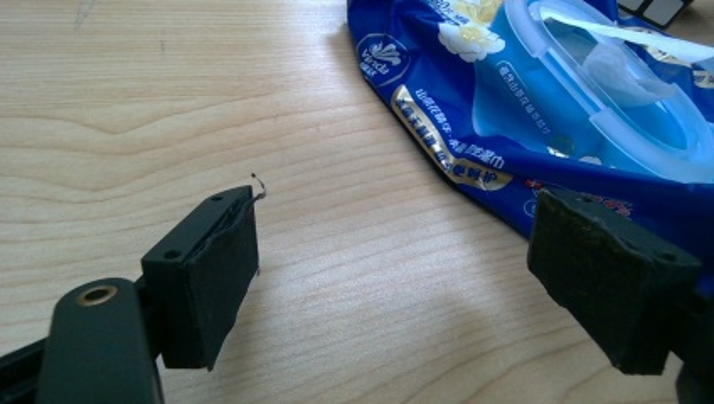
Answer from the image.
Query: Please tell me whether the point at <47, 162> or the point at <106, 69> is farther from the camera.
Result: the point at <106, 69>
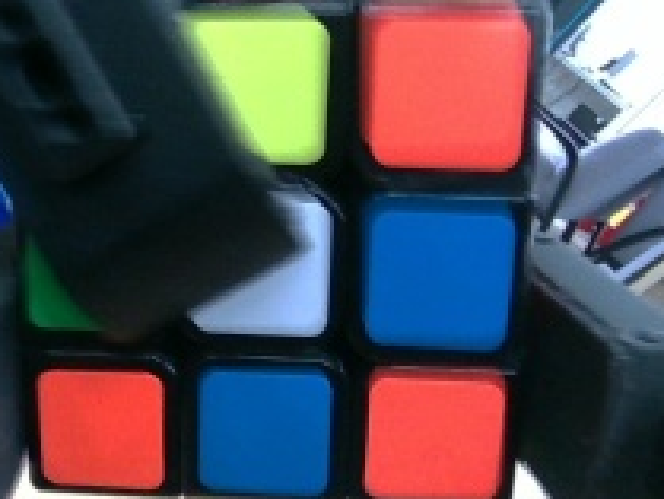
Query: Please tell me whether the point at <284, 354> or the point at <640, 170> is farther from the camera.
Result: the point at <640, 170>
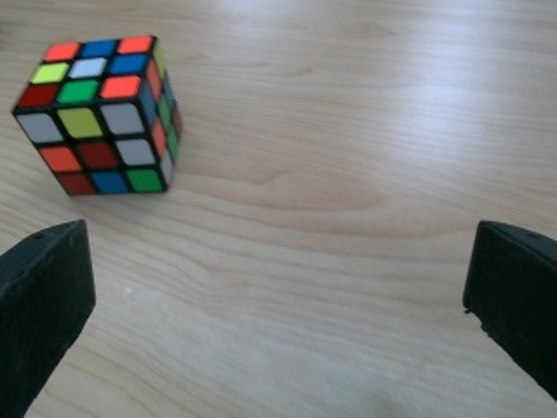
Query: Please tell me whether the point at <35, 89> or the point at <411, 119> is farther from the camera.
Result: the point at <411, 119>
